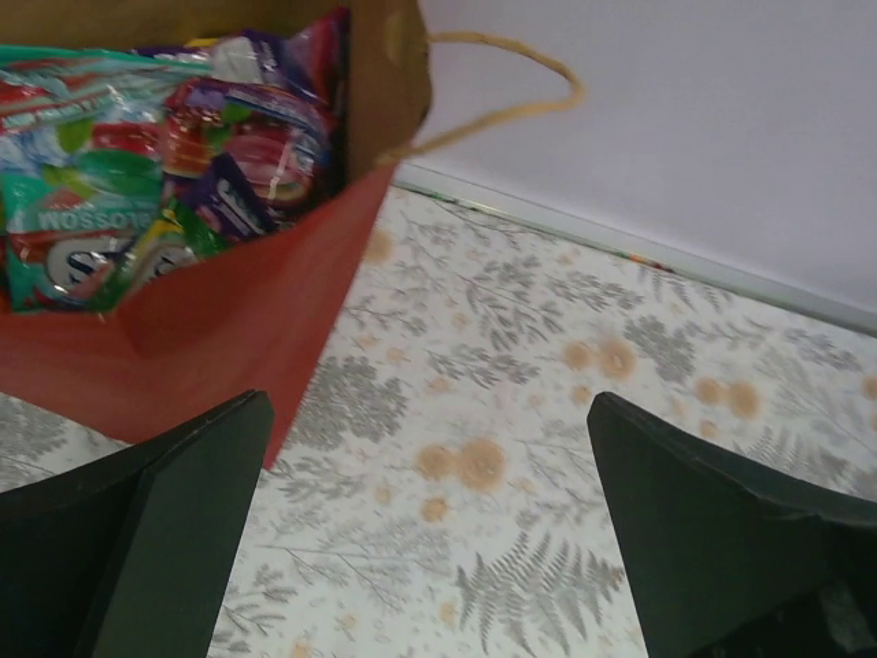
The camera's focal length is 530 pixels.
Which side edge, right or left, could the packet at (178, 240) reach with the shorter sideways trip?
Left.
I want a half-size crop that includes the packet at (178, 240). Which half do I discard, left or right?
Right.
